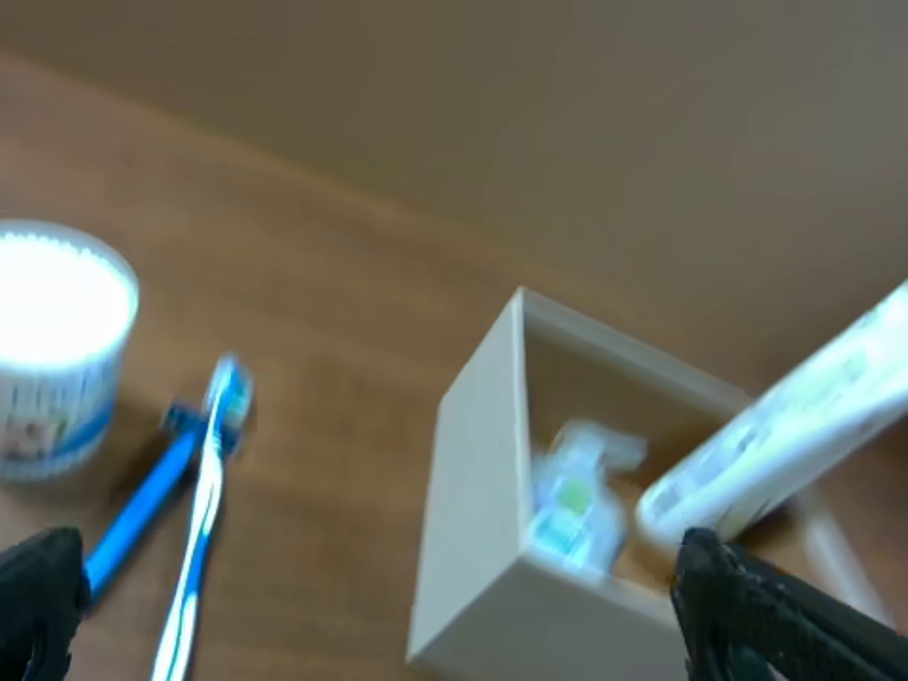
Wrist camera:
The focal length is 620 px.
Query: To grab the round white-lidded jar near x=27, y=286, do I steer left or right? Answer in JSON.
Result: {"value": "left"}
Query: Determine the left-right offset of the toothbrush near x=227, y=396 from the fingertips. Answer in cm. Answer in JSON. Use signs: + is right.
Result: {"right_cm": -8.5}
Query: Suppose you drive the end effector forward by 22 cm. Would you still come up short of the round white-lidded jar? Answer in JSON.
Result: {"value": false}
